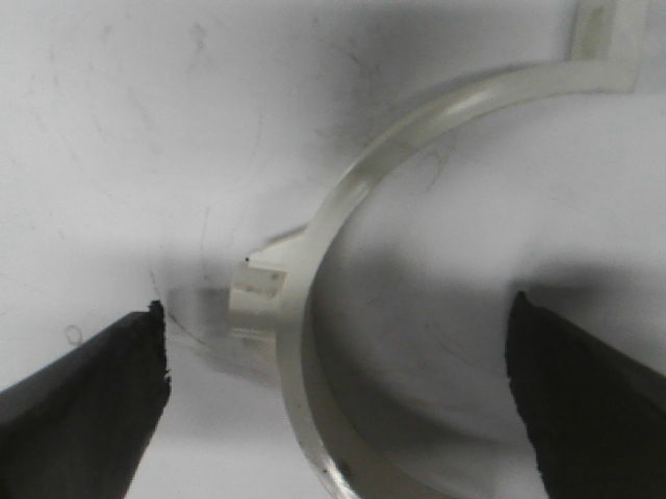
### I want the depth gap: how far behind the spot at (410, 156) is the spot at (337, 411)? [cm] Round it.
2 centimeters.

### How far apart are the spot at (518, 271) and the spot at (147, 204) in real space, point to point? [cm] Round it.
9 centimeters.

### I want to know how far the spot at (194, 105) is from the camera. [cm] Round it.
12 centimeters.

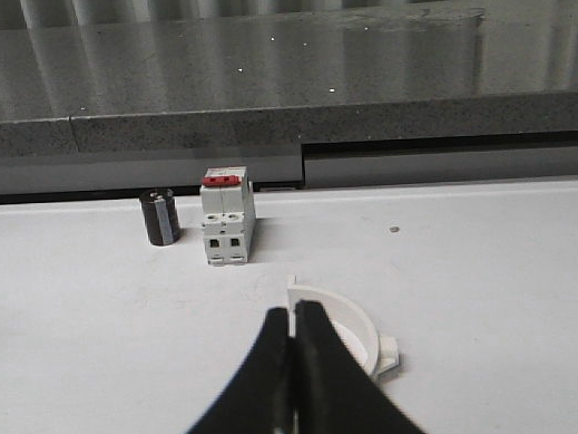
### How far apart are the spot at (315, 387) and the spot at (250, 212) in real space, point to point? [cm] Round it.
41 centimeters.

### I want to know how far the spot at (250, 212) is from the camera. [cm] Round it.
50 centimeters.

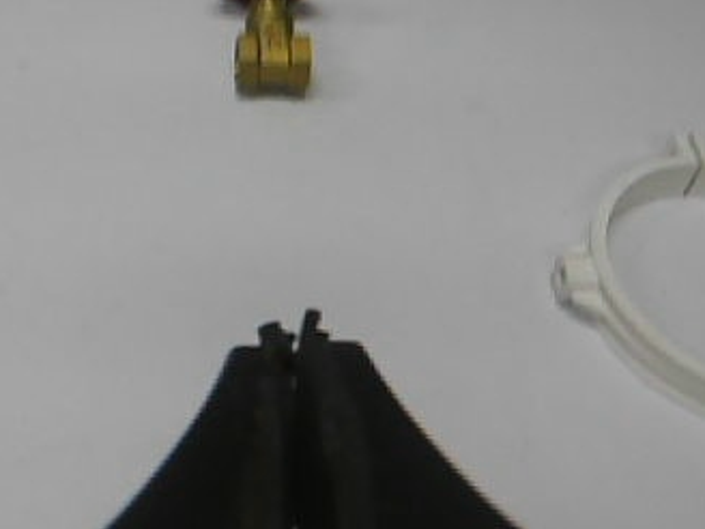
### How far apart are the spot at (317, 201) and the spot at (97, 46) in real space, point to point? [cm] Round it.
14 centimeters.

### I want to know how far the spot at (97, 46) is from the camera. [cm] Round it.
49 centimeters.

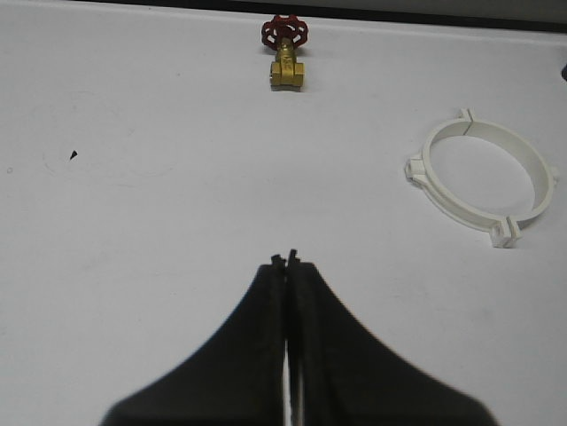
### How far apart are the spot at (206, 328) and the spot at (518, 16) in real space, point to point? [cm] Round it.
55 centimeters.

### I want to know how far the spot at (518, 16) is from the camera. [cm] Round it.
57 centimeters.

